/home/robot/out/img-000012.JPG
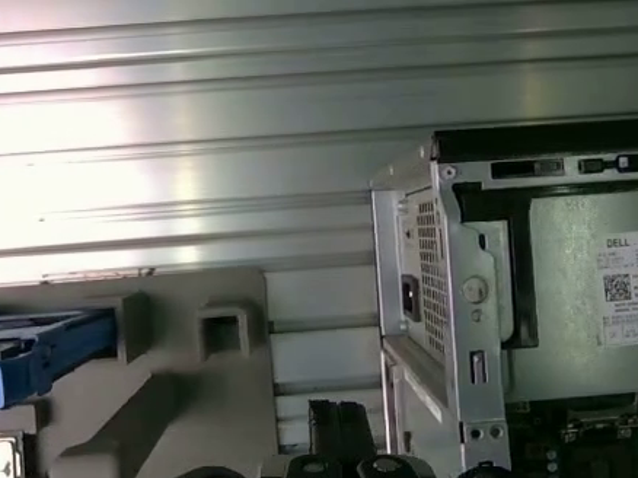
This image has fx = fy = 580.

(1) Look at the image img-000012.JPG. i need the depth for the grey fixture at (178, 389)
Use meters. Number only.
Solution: 0.367
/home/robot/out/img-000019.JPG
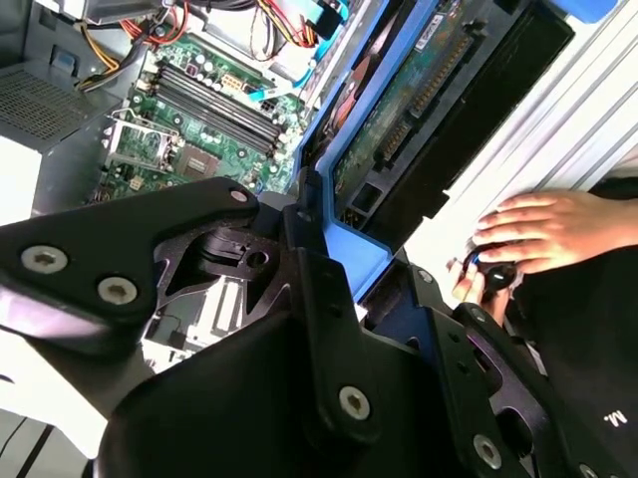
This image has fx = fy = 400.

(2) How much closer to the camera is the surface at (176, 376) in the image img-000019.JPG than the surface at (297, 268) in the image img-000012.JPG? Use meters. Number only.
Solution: 0.313
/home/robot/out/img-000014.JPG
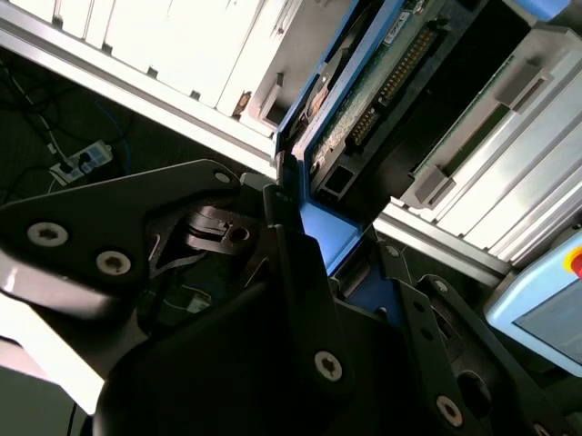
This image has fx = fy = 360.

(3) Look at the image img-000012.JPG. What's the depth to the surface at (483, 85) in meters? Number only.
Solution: 0.380
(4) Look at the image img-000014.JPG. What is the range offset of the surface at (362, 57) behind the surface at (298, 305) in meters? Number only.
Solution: 0.064
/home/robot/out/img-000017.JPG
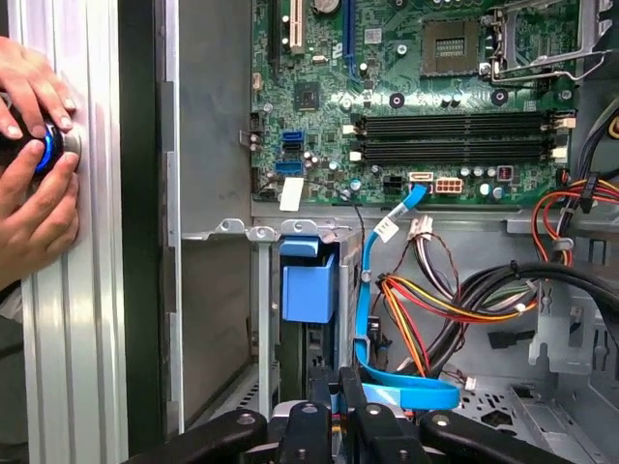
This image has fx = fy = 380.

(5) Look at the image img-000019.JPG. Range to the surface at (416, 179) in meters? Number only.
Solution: 0.126
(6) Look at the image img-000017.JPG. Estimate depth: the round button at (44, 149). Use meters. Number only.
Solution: 0.352
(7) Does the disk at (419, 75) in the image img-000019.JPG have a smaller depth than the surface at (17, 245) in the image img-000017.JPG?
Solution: Yes.
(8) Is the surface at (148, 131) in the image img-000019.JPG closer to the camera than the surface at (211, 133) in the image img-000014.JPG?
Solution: No.
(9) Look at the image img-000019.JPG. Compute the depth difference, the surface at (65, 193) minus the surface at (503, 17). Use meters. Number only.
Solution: 0.273
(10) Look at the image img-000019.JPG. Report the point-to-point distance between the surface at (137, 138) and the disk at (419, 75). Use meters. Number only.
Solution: 0.385
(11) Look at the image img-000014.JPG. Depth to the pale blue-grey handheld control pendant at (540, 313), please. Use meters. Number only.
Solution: 0.425
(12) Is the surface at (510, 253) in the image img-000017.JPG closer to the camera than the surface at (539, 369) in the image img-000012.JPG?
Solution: No.
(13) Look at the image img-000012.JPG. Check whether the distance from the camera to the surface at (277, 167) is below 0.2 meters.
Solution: No.
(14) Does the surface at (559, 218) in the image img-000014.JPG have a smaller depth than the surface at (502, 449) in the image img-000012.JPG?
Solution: No.
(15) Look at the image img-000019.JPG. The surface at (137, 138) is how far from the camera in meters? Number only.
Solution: 0.425
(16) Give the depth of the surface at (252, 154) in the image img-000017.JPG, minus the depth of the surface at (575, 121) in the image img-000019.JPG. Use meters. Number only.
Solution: -0.113
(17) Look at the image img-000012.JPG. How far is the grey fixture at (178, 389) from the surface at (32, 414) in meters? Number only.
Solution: 0.088
